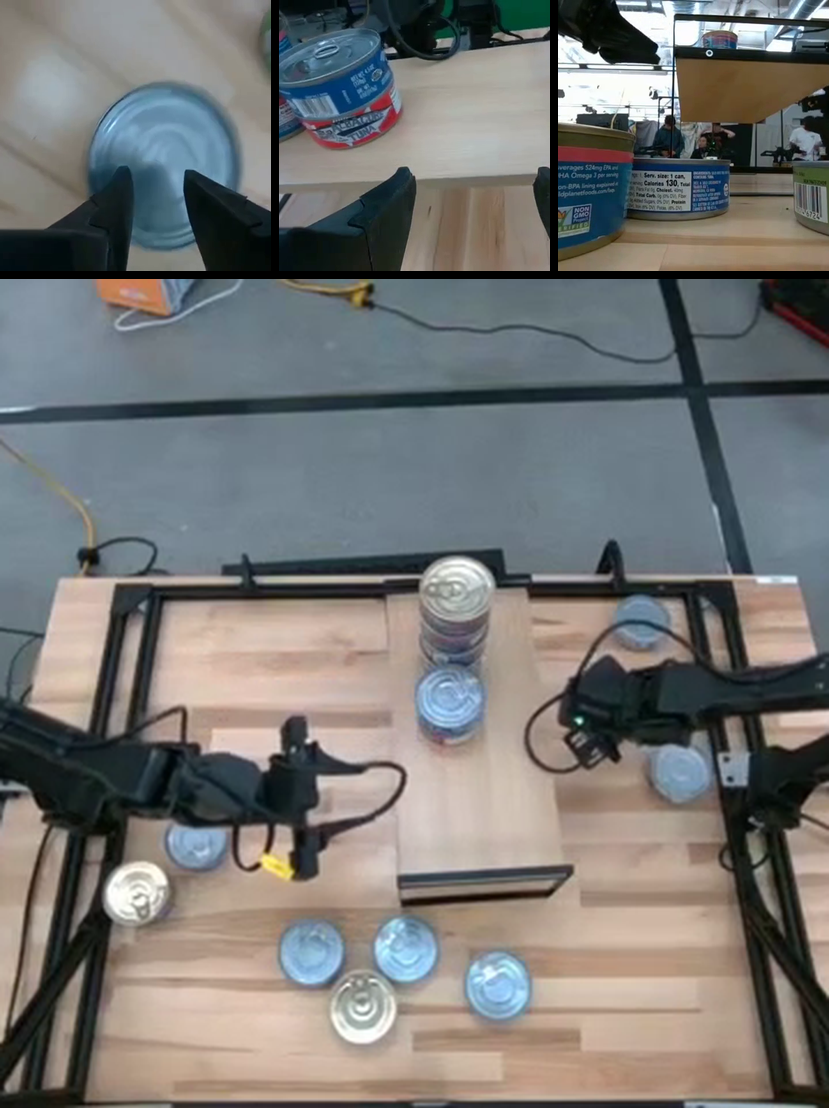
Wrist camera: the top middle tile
What's the single shelf tin at (x=337, y=85)'s width?
(A) 4.4 centimeters
(B) 7.2 centimeters
B

